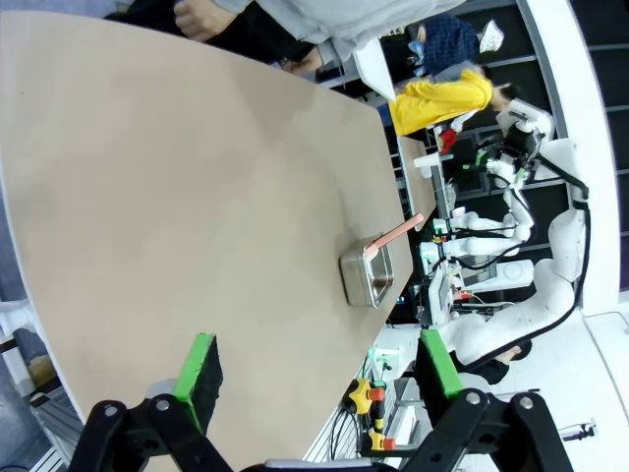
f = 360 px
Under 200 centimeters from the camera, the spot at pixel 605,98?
no
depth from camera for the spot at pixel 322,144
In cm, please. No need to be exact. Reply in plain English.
It's 70 centimeters away.
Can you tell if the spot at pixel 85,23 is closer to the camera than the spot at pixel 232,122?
yes
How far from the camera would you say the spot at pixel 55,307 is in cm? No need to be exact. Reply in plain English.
Looks like 21 centimeters.
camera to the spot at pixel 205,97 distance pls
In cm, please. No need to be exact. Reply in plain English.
Depth: 40 centimeters.
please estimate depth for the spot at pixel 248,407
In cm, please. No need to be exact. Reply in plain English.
39 centimeters, roughly.
